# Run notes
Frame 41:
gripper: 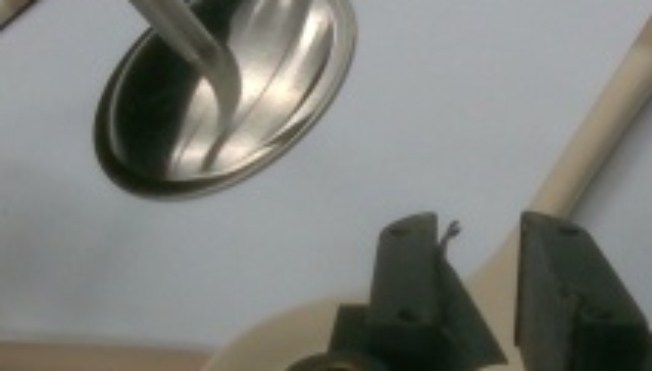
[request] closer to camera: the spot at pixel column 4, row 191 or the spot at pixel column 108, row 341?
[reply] It's the spot at pixel column 108, row 341.
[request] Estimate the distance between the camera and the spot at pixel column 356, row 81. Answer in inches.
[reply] 12.3 inches or so.
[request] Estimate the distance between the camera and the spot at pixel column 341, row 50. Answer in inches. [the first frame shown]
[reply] The depth is 12.7 inches.
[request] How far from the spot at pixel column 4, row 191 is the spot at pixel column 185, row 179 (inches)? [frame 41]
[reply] About 4.7 inches apart.
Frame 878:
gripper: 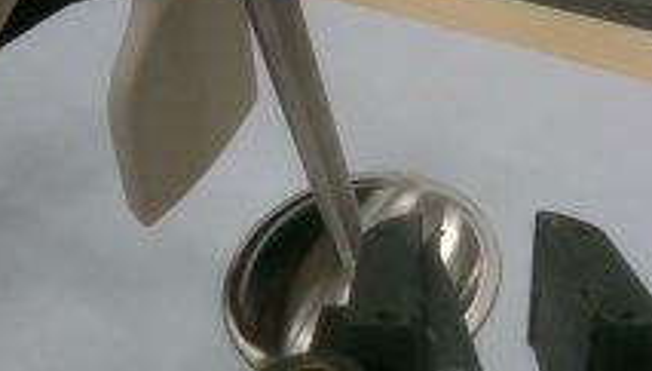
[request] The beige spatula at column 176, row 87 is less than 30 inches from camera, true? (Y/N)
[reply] Y
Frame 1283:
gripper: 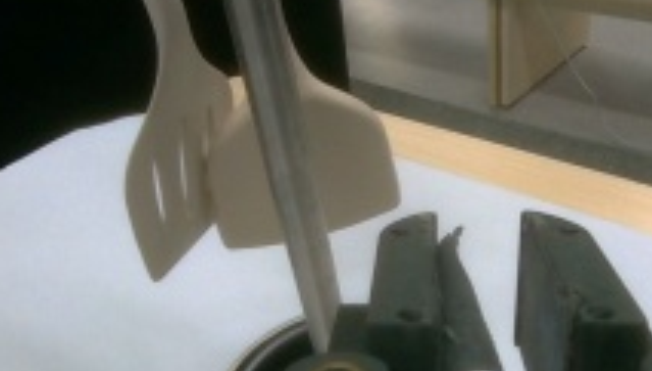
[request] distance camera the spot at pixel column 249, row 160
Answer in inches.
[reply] Close to 12.0 inches.
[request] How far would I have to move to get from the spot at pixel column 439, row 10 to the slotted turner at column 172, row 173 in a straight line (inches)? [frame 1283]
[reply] Around 97.4 inches, point to point.
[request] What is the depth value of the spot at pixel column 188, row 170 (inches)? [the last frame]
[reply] 11.3 inches, roughly.
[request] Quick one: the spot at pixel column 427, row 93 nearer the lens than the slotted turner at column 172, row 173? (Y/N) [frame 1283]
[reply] N
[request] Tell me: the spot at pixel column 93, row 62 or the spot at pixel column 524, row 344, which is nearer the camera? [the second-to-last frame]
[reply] The spot at pixel column 524, row 344 is closest.
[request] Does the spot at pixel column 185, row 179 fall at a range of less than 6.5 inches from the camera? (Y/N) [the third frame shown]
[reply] N
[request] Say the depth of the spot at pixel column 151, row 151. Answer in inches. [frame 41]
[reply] I'd estimate 13.4 inches.
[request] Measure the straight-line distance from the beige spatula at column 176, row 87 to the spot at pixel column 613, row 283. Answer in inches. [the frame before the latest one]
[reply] About 8.9 inches.
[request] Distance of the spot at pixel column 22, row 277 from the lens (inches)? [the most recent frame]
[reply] Depth: 19.5 inches.
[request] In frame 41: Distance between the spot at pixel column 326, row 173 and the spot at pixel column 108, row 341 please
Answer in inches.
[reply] Somewhere around 4.5 inches.
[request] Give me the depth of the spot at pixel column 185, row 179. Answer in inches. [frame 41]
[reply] It's roughly 12.7 inches from the lens.
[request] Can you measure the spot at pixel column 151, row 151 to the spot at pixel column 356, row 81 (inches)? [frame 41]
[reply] Looks like 4.2 inches.
